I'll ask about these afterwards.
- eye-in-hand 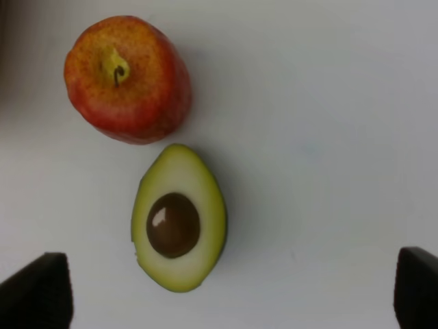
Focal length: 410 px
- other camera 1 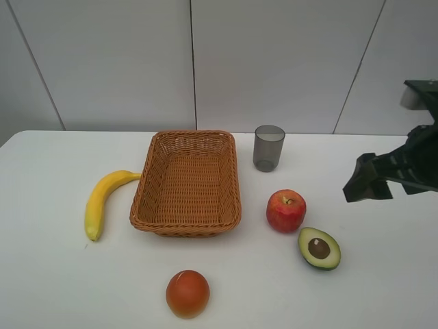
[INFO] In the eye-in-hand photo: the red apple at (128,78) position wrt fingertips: left by 57 millimeters, then up by 29 millimeters, then forward by 149 millimeters
